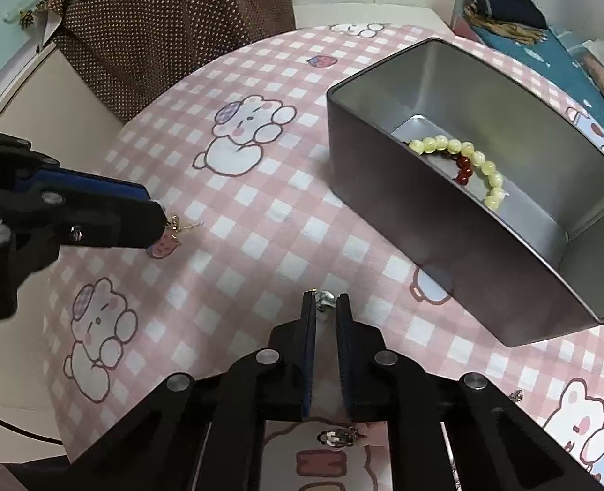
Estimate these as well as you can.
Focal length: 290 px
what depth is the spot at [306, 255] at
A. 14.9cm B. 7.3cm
A.
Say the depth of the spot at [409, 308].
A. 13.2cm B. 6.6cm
A.
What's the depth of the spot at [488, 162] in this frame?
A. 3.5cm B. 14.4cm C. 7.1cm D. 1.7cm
B.
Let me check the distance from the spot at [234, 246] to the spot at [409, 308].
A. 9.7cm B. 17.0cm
A.
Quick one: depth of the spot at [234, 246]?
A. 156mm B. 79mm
A.
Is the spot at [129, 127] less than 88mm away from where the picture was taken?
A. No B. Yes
A.
